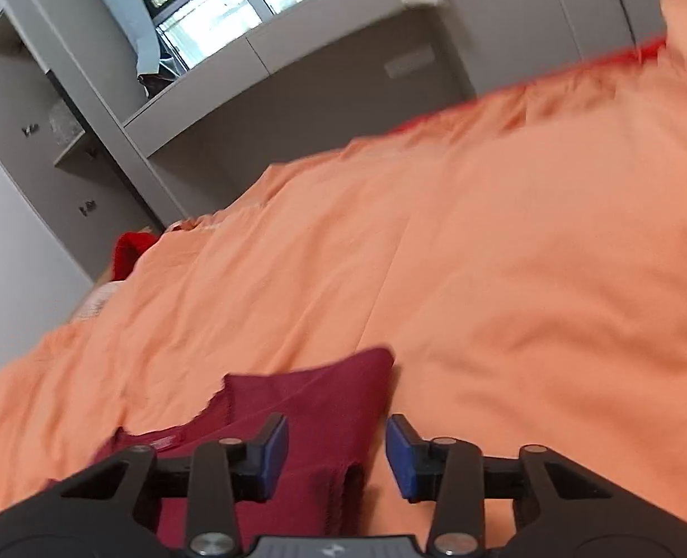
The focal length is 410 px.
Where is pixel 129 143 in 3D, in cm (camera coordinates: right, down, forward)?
(-95.3, -63.4, 160.7)

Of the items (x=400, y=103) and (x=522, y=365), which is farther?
(x=400, y=103)

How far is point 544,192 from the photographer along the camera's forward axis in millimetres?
285

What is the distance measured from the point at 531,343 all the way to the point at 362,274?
191 millimetres

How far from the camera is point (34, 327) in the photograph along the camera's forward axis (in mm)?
1474

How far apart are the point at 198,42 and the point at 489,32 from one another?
5.286 ft

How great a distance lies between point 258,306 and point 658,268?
353mm

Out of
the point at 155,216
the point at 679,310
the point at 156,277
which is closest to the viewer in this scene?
the point at 679,310

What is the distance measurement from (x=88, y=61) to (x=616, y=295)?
6.935 ft

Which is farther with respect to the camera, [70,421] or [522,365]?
[70,421]

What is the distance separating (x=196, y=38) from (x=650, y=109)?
2395mm

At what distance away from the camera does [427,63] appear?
1809 mm

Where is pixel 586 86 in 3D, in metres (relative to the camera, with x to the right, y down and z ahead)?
(0.570, -0.473, 0.776)

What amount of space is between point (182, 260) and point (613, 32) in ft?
5.612

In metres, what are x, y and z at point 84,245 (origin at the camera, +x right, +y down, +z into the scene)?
(-1.349, -0.206, 1.843)

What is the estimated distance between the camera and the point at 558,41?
48.28 inches

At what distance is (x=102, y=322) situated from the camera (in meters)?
0.693

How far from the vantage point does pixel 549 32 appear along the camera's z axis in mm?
1211

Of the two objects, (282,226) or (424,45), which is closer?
(282,226)

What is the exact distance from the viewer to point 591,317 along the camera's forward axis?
18.1 cm

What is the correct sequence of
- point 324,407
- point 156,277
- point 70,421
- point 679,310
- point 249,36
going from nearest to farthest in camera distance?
point 679,310, point 324,407, point 70,421, point 156,277, point 249,36

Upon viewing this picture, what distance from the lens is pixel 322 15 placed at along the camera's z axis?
4.295 ft

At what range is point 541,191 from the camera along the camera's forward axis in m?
0.290
